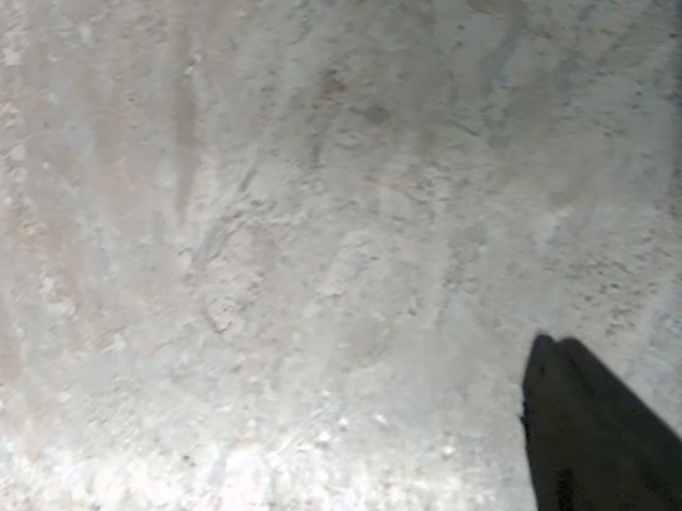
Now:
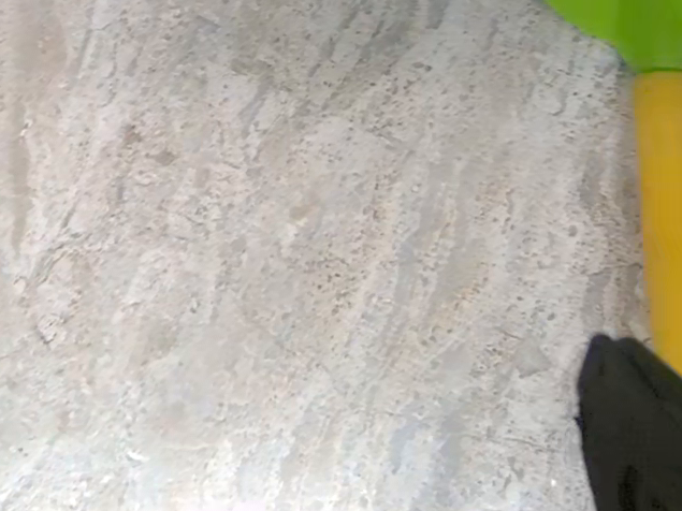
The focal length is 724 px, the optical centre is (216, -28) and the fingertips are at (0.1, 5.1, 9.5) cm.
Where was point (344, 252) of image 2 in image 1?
[625, 257]
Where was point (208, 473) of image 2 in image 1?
out of view
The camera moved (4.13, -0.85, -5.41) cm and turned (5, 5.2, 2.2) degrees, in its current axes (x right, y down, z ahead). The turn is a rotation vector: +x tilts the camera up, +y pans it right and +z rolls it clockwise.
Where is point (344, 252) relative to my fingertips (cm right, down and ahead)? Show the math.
Match in image 1: (625, 257)
Lens distortion: small
Without the rotation = (625, 257) rotated by (-5, -5.2, -2.2) degrees = (567, 302)
Shift in x = 567 − 344 = 223 px
Pixels from centre = 567 − 216 = 351 px
Depth = (focal length × move right − pixels from centre × move ahead) ÷ shift = (724 × 4.13 − 351 × (-5.41)) ÷ 223 = (2990.12 − (-1898.91)) ÷ 223 = 4889.03 ÷ 223 = 21.9 cm
Right of the camera ≈ 3.8 cm
Down from the camera ≈ 7.9 cm
From the fingertips = (right, down, depth) − fingertips = (3.8, 7.9, 21.9) − (0.1, 5.1, 9.5) = (3.7, 2.8, 12.4) cm
Would the fingertips close on that exact spot? no
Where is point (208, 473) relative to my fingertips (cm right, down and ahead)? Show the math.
Match in image 1: out of view, so can't triangulate
Estimated depth ≈ 21.6 cm
Right of the camera ≈ -0.3 cm
Down from the camera ≈ 14.0 cm
From the fingertips = (right, down, depth) − fingertips = (-0.3, 14.0, 21.6) − (0.1, 5.1, 9.5) = (-0.4, 8.9, 12.1) cm
Would the fingertips close on that exact spot? no
